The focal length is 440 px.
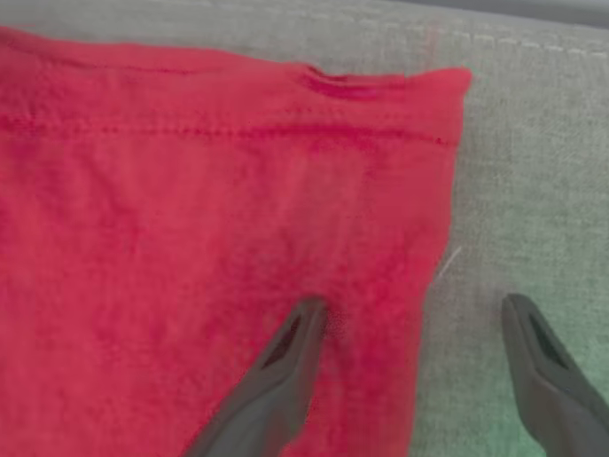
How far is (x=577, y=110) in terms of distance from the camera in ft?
0.40

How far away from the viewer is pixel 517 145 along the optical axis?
4.87 inches

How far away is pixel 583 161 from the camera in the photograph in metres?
0.12

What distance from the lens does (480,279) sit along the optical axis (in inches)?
4.67

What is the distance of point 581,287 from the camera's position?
115 mm
